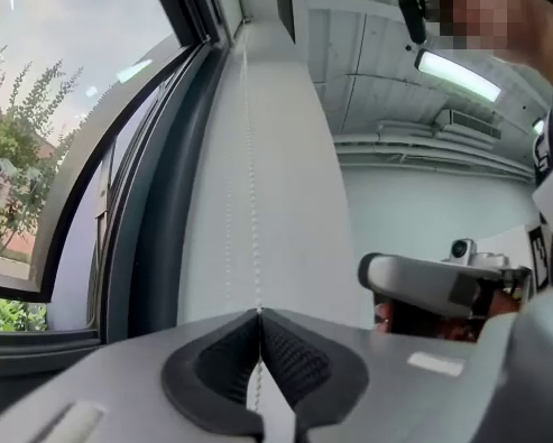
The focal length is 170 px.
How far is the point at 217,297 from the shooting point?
19.5 cm

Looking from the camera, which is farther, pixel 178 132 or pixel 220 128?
pixel 220 128

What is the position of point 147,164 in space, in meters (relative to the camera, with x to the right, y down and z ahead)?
(-0.182, -0.084, 0.197)

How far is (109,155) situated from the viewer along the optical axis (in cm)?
23.1

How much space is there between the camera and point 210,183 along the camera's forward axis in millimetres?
255

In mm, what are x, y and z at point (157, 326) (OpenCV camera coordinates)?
(-143, 129, 156)

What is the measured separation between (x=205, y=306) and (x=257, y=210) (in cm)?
14.6

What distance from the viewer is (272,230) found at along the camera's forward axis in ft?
0.717

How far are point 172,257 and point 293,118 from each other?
306 millimetres

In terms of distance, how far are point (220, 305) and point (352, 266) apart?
0.559 ft

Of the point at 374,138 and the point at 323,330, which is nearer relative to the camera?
the point at 323,330

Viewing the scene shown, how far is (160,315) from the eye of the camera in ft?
0.534

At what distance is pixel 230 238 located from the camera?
22.0 cm

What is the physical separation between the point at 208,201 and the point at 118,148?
24.1 centimetres

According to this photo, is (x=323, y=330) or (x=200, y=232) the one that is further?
(x=200, y=232)

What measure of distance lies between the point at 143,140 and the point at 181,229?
153 mm

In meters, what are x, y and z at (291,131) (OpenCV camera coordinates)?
(0.027, -0.155, 0.275)

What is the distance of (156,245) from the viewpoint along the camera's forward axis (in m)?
0.188

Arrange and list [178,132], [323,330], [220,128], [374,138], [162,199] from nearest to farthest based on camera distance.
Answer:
[323,330], [162,199], [178,132], [220,128], [374,138]

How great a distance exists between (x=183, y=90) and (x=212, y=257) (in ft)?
1.130

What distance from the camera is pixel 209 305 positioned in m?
0.192

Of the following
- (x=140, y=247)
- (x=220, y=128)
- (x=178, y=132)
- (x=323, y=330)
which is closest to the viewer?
(x=323, y=330)

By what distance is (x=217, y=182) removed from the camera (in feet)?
0.836
